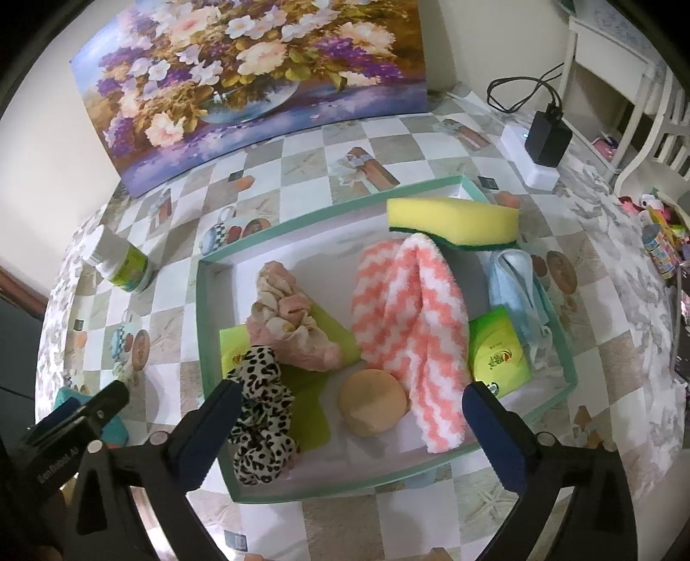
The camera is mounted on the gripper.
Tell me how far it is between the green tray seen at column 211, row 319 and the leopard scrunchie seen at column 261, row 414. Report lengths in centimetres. They're about 12.3 cm apart.
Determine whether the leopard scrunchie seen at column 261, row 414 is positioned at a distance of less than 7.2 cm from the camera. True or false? False
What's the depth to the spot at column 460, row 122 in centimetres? Somewhere near 31.8 cm.
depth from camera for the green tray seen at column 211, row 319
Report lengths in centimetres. 23.3 cm or so.
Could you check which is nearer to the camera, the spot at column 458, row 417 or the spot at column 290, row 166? Should be the spot at column 458, row 417.
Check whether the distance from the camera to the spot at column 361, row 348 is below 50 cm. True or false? True
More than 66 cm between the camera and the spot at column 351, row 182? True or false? False
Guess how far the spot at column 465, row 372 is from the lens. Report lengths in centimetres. The camera is 15.8 cm from the spot at column 465, row 372.
